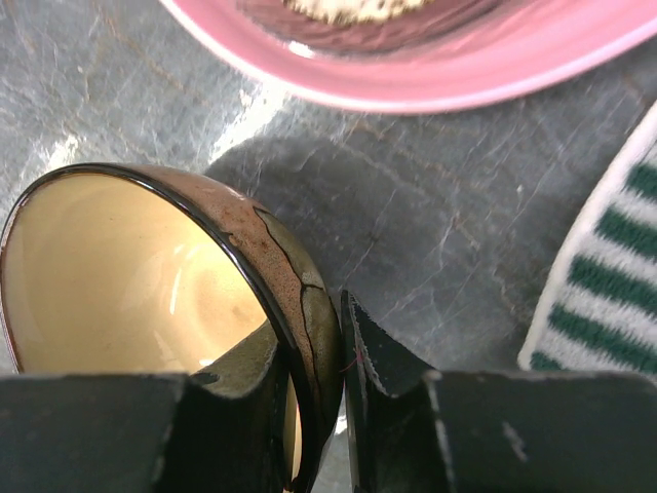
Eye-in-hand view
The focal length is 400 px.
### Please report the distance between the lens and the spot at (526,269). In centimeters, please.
14.1 centimeters or so.

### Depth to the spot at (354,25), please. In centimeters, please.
11.7 centimeters from the camera.

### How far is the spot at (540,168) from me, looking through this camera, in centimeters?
I'd say 12.9 centimeters.

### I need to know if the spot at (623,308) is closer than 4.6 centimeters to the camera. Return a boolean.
False

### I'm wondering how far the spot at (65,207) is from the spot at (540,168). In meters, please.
Close to 0.157 meters.

